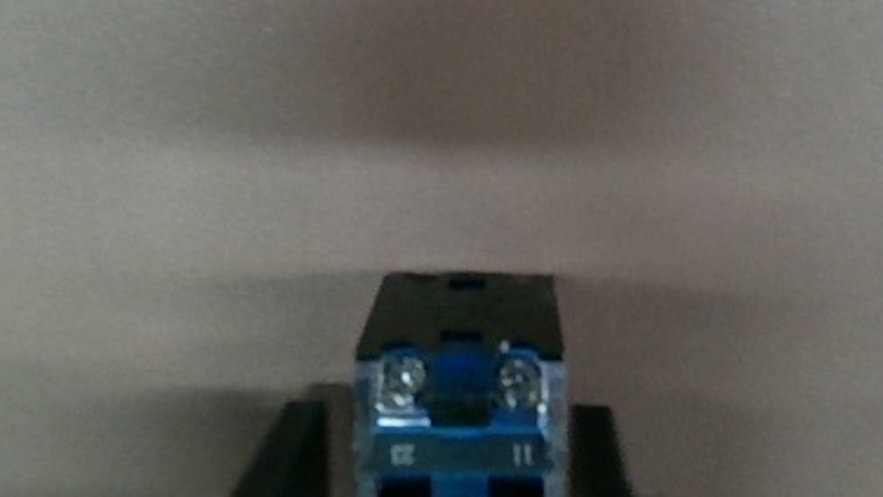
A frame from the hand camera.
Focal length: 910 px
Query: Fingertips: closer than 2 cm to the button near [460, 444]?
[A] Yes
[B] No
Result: B
